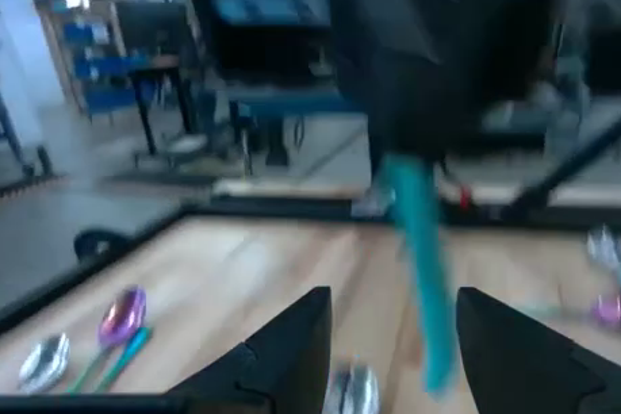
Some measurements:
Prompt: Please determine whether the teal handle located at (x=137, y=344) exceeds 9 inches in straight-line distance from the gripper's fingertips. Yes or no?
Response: yes

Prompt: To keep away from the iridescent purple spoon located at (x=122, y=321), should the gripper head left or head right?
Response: right

